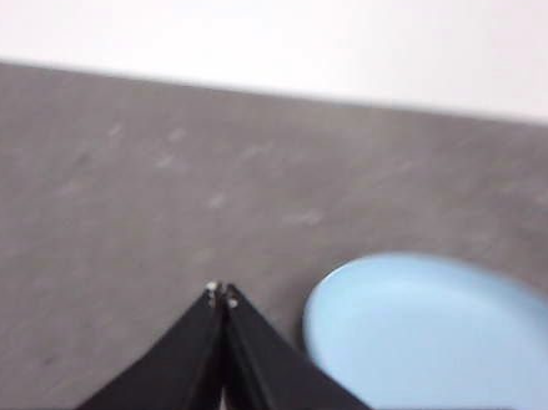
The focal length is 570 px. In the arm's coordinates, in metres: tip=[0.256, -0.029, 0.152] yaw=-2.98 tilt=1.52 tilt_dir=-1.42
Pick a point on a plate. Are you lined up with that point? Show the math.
Plate: pixel (443, 344)
Spot straight below the gripper: below the image
Gap right in the image ≈ 0.165 m
Gap up in the image ≈ 0.178 m
Image right, in the arm's axes = (cos(yaw), sin(yaw)) = (cos(-2.98), sin(-2.98)) = (-0.987, -0.161)
Image up, in the arm's axes = (-sin(yaw), cos(yaw)) = (0.161, -0.987)
Move = gap right × image right + gap up × image up = 0.165 × (-0.987, -0.161) + 0.178 × (0.161, -0.987) = (-0.134, -0.202) m
Target = tip + move = (0.256, -0.029) + (-0.134, -0.202) = (0.122, -0.231) m
Length of the move = √((-0.134)² + (-0.202)²) = 0.242 m
Lined up (within 0.02 m)? 0.242 ≥ 0.02, so no
